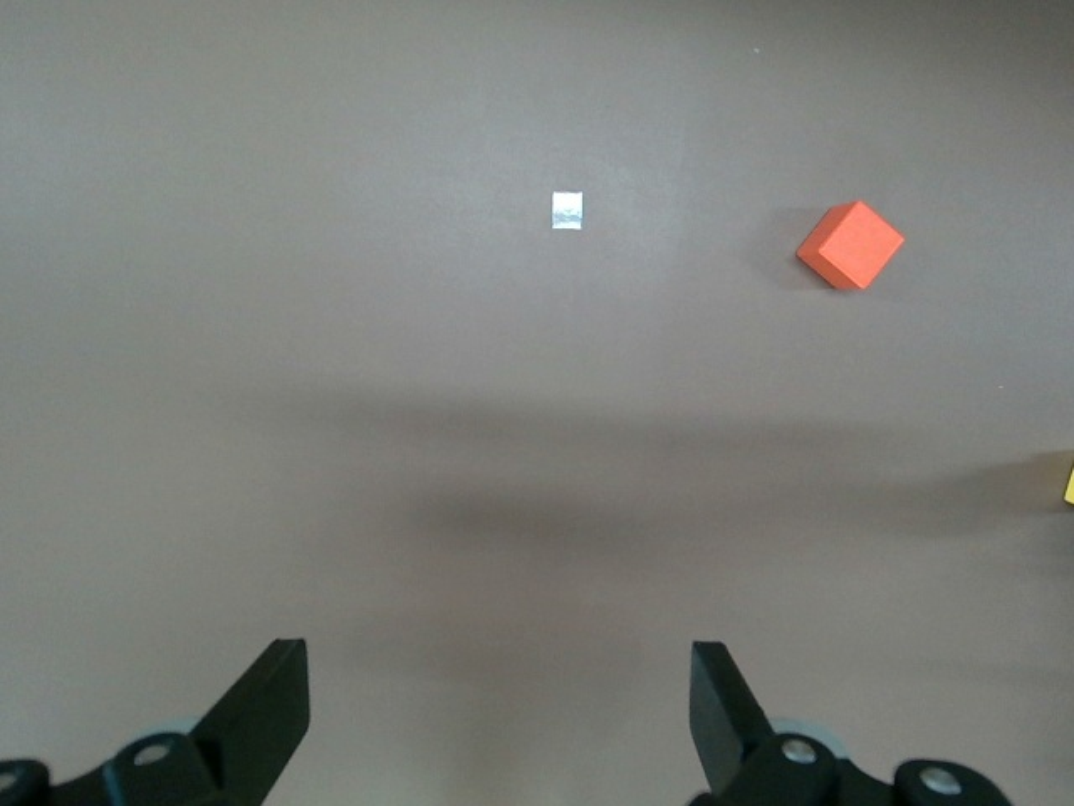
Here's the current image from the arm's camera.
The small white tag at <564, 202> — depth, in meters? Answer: 0.540 m
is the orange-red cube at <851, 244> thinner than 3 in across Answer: yes
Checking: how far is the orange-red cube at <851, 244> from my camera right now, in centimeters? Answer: 50.1 cm
